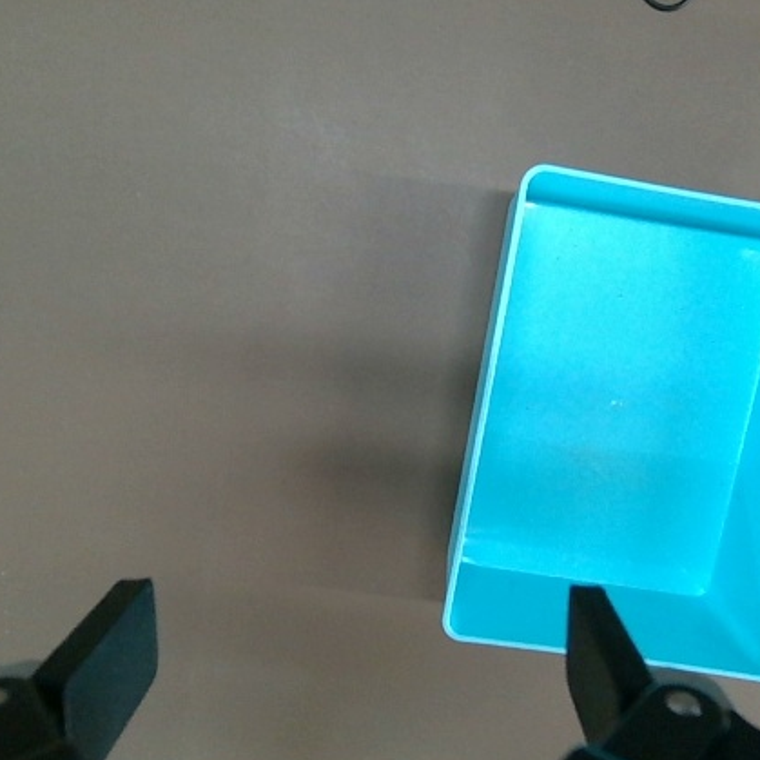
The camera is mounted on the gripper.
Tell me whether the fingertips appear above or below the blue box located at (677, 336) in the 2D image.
below

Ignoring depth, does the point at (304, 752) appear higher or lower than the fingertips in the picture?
lower

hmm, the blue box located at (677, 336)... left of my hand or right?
right

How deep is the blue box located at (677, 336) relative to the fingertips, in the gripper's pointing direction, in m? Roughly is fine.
0.39 m

